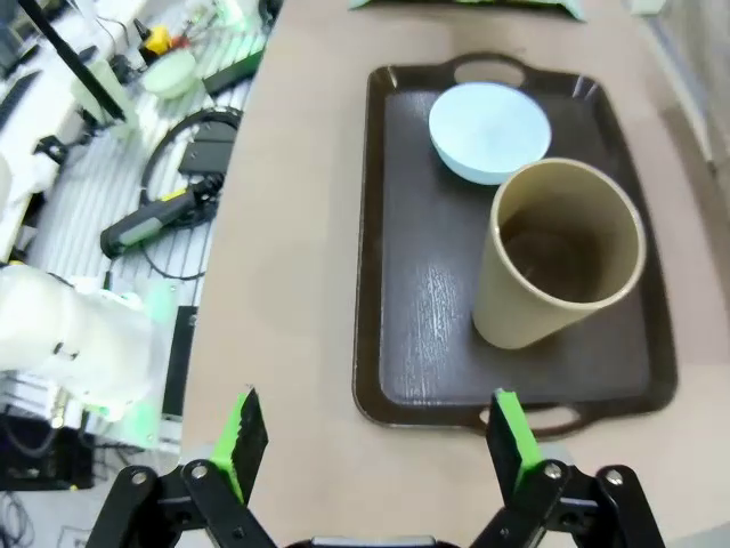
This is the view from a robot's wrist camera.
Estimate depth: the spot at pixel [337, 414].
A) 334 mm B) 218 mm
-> A
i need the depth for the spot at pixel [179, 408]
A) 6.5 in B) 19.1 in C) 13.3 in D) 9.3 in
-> B
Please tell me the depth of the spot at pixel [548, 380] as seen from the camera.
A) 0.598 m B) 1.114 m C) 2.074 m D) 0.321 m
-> D
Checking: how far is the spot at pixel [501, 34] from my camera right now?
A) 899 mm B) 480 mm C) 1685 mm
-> B
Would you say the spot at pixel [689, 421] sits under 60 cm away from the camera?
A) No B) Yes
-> B
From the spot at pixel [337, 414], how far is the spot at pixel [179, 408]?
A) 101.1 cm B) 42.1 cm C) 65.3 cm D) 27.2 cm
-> D
